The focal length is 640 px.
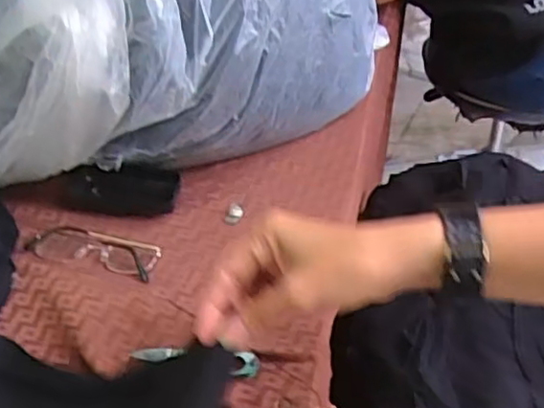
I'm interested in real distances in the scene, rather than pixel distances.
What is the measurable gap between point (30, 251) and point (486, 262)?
0.426 meters

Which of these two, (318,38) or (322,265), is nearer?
(322,265)

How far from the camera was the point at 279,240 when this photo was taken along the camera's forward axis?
40.0 cm

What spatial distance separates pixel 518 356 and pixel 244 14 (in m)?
0.407

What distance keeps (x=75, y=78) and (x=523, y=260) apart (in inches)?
14.35

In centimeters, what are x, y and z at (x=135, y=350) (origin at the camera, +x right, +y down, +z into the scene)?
(-11.1, 11.8, 52.0)

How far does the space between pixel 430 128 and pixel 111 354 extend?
1228 millimetres

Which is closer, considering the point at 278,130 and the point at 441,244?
the point at 441,244

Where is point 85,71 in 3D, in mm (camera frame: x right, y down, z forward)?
(-150, -107, 515)

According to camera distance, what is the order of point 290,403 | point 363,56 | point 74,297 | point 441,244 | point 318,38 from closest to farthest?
point 441,244
point 290,403
point 74,297
point 318,38
point 363,56

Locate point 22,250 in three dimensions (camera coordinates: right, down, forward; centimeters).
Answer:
(-23.8, 4.4, 61.4)

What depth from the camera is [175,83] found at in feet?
1.809

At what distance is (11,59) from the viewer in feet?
1.837

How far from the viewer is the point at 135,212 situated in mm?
652

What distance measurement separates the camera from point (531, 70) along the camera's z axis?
93.7 cm

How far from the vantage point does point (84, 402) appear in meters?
0.470

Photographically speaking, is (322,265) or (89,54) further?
(89,54)

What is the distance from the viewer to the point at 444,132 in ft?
5.233

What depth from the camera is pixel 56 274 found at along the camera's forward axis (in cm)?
57.9

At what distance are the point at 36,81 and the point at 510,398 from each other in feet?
1.589

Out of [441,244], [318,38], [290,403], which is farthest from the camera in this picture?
[318,38]

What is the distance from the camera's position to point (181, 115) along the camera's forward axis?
1.894 ft

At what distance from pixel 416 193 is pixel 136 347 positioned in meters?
0.396
